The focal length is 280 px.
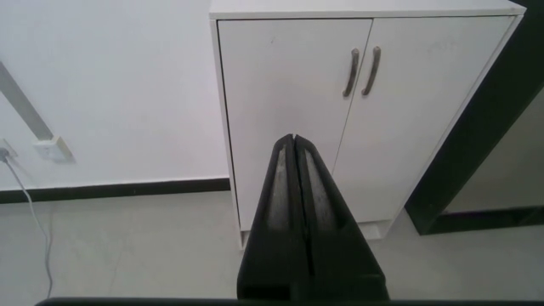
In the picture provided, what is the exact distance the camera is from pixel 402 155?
0.772 meters

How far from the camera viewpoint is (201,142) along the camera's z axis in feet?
3.470

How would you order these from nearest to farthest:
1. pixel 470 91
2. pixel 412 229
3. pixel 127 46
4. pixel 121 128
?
pixel 470 91, pixel 127 46, pixel 121 128, pixel 412 229

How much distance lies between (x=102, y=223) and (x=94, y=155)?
289 millimetres

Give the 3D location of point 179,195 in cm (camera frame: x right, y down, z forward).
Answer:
(-40.7, 16.8, 123.6)

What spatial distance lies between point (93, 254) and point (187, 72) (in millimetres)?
785

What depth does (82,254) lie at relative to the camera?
1.052 meters

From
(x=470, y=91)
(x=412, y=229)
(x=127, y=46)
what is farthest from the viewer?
(x=412, y=229)

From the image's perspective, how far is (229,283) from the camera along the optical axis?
999 mm

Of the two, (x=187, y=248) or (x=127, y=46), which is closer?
(x=127, y=46)

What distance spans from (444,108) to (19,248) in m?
1.510

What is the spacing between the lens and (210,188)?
48.71 inches

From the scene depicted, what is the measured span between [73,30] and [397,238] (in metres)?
1.315

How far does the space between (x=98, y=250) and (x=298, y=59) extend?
3.446 feet

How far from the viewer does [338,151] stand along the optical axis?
727mm

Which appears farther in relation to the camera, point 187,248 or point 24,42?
point 187,248

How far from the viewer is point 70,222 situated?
113.5 cm

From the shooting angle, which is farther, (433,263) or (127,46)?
(433,263)

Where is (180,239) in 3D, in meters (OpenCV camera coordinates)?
(-0.360, 0.325, 1.103)

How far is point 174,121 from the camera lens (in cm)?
97.6

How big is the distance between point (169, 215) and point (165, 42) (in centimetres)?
69.8

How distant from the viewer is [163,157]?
109.6 cm

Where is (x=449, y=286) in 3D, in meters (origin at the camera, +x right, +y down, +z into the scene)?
(0.663, 0.483, 1.029)
